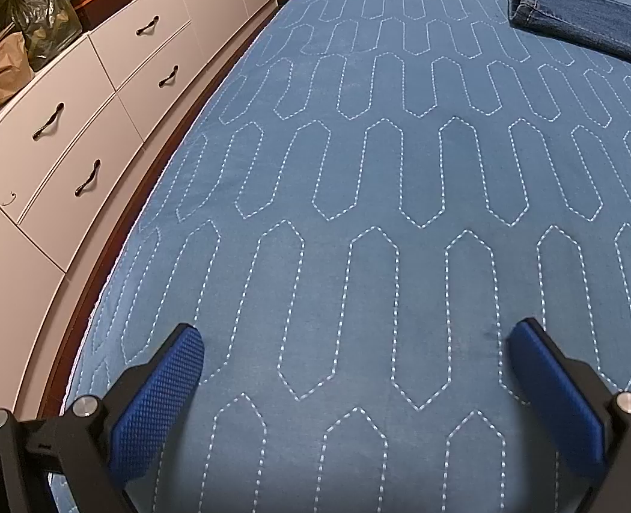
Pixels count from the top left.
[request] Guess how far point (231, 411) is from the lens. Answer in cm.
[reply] It's about 10.6 centimeters away.
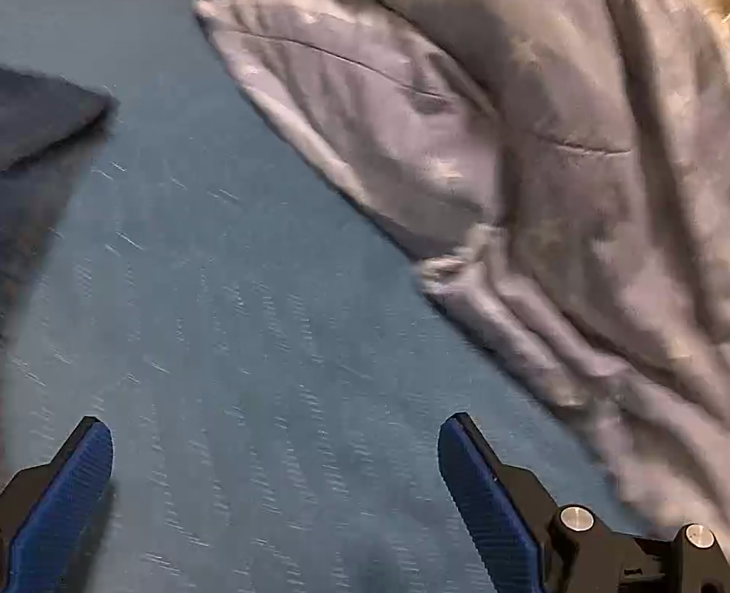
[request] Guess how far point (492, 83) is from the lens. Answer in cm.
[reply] It's about 31.8 centimeters away.
